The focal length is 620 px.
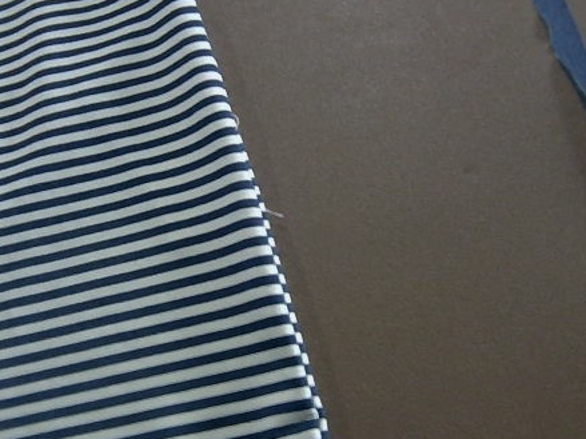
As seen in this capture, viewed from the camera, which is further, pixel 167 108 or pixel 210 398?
pixel 167 108

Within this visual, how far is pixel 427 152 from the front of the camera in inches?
7.99

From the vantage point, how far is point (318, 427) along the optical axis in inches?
6.83

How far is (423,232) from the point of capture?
0.195 metres

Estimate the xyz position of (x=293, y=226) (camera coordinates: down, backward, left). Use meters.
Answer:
(0.002, -0.200, 0.000)

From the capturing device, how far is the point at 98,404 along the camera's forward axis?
0.613 feet

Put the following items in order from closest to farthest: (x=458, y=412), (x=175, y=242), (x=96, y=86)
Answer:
(x=458, y=412) → (x=175, y=242) → (x=96, y=86)

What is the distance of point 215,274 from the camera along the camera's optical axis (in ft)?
0.637

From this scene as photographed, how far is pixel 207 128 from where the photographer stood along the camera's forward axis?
0.674 ft

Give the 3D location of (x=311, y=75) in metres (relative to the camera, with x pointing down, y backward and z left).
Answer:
(-0.050, -0.216, -0.006)

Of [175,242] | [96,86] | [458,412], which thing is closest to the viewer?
[458,412]

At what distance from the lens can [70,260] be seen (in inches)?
7.98

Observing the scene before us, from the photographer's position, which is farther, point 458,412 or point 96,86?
point 96,86

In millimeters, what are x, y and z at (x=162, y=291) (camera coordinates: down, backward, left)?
(23, -195, 42)

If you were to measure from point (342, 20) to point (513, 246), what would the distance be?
0.322 feet

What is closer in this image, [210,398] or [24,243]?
[210,398]

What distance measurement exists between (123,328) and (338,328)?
0.222ft

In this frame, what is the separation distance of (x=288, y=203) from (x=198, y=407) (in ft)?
0.230

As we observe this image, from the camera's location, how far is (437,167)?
0.660ft

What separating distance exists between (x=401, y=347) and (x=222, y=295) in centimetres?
5.6

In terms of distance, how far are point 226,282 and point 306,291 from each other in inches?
0.99

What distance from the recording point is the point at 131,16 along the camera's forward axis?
229 millimetres

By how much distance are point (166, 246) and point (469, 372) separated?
10.0cm
